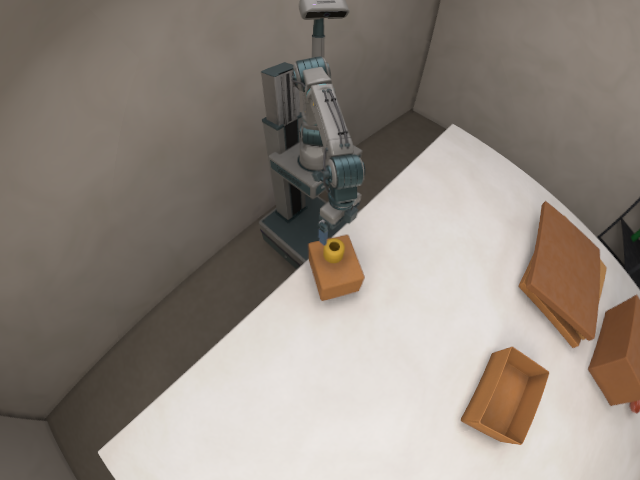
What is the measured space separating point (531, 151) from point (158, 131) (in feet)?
10.487

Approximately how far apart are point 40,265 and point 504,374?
2.049 m

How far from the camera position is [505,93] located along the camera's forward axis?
1936 mm

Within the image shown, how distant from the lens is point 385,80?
6.829 feet

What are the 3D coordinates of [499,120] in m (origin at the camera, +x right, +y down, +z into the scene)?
(1.897, -1.263, 2.183)

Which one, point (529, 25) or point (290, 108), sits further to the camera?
point (529, 25)

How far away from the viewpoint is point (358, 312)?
3.052 ft

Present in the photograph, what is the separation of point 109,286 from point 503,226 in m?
2.172

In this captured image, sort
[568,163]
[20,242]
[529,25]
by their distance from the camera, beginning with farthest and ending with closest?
[568,163] → [529,25] → [20,242]

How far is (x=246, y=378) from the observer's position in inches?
31.33

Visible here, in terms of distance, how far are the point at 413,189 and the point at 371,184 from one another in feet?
3.282

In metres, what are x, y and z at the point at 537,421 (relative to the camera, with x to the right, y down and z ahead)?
(0.900, 0.751, 0.657)

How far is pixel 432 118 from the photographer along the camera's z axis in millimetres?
2801

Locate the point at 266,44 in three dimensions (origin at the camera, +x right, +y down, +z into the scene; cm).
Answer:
(-26.4, -96.6, 105.7)

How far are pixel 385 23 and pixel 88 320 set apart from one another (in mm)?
2882

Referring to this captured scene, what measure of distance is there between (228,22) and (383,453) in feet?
5.748

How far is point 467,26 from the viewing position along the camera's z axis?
67.68 inches

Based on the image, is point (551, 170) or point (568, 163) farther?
point (551, 170)

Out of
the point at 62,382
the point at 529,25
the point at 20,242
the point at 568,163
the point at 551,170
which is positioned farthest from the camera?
the point at 551,170

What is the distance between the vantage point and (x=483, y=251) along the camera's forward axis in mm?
1072

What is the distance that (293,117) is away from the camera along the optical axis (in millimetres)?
1116

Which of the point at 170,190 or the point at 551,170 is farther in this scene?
the point at 551,170

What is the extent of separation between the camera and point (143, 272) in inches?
53.55
